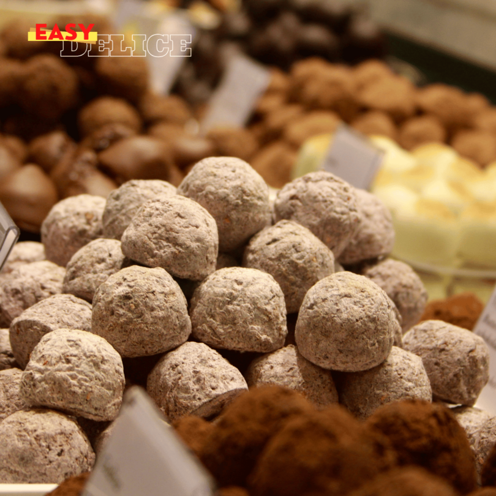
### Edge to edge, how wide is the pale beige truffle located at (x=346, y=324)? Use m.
0.028 meters.

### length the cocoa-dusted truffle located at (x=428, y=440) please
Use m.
0.028 meters.

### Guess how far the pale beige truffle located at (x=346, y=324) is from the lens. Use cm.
25.2 centimeters.

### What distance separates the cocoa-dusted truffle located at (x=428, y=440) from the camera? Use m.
0.212 meters.

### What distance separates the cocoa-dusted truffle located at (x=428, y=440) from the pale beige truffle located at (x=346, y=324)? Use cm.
4.9 centimeters.

